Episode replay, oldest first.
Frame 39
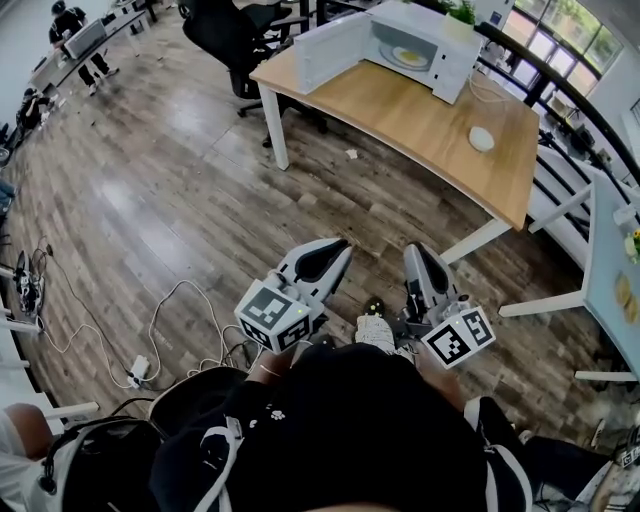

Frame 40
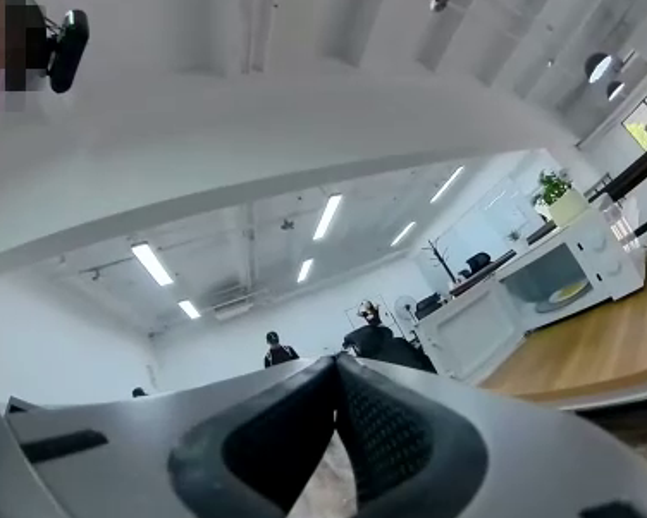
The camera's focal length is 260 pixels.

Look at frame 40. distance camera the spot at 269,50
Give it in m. Approximately 1.82m
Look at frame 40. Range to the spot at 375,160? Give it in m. Approximately 1.91m
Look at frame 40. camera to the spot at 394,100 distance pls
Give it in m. Approximately 2.38m
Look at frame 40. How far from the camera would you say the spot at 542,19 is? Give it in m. Approximately 2.15m
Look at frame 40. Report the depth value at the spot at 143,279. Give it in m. Approximately 3.80m
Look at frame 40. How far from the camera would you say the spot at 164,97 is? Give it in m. Approximately 1.63m
